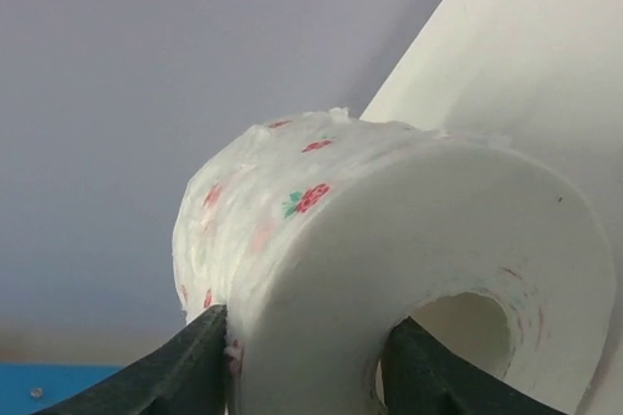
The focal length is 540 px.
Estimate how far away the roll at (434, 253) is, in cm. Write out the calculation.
Real size ≈ 9.0 cm
Edge pixels: (230, 400), (550, 170)
Size in the image = √((550 − 230)² + (400 − 170)²) = 394 px
Depth = focal length × real size / size in the image = 540 × 9.0 / 394 = 12.3 cm
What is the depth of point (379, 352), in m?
0.127
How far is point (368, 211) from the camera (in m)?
0.113
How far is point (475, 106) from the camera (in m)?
0.229
